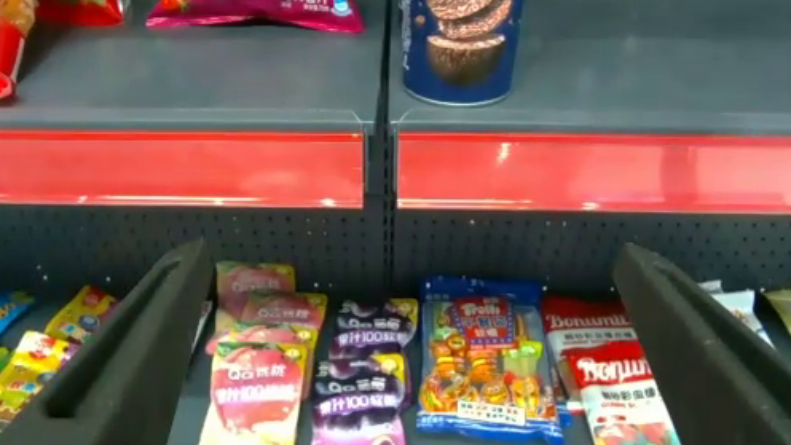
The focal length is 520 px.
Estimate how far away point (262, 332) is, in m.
0.67
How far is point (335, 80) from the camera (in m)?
0.32
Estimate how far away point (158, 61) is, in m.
0.35
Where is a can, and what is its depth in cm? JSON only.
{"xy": [461, 19], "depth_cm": 26.3}
